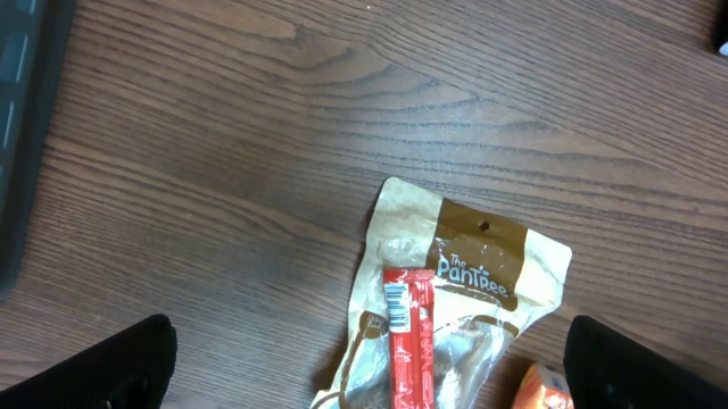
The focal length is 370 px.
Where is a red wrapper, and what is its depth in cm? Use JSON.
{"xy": [407, 282], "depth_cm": 24.4}
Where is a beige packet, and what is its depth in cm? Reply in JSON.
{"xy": [498, 263], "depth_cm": 25.8}
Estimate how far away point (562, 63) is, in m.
0.258
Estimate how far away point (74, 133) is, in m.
0.247
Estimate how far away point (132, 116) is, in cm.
24.7
